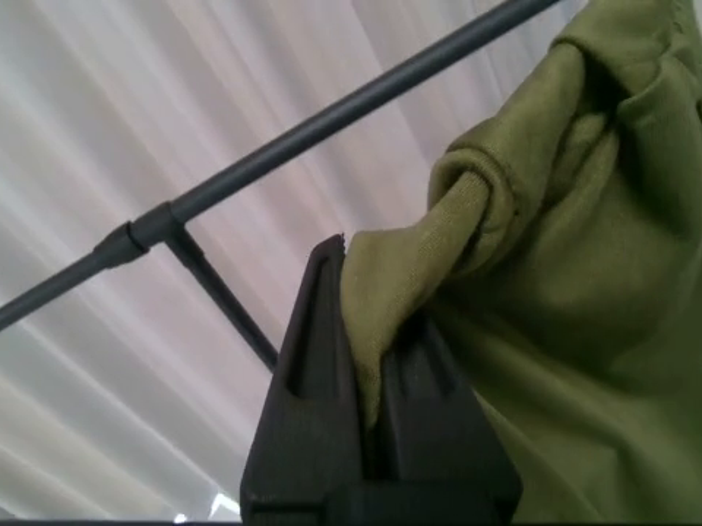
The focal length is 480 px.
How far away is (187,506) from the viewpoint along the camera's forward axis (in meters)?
1.49

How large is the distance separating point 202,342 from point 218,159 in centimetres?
50.5

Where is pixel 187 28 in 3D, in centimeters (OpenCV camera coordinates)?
(-31.3, -45.3, 88.1)

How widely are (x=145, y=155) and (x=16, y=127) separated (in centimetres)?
24.9

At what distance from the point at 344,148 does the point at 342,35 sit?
23.4 centimetres

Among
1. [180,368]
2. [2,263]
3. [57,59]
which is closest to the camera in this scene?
[57,59]

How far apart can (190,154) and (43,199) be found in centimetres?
33.6

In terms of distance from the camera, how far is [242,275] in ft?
3.87

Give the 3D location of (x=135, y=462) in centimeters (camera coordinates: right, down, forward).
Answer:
(-65.2, 60.5, 137.2)

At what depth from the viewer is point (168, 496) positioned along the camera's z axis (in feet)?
4.76

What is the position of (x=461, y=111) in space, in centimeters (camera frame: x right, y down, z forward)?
(25.0, -34.6, 110.1)

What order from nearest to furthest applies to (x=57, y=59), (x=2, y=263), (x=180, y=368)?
1. (x=57, y=59)
2. (x=2, y=263)
3. (x=180, y=368)

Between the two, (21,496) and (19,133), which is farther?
(21,496)

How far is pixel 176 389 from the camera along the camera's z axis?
1.30 m

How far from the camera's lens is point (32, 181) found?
0.94m

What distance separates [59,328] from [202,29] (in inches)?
31.59

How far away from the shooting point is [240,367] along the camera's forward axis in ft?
4.25

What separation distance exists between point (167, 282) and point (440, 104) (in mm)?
772

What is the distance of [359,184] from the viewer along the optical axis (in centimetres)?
112.9

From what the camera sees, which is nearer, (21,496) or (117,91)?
(117,91)

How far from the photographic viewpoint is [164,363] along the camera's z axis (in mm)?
1248

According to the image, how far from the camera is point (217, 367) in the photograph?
1286 millimetres

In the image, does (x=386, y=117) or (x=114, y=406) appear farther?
(x=114, y=406)
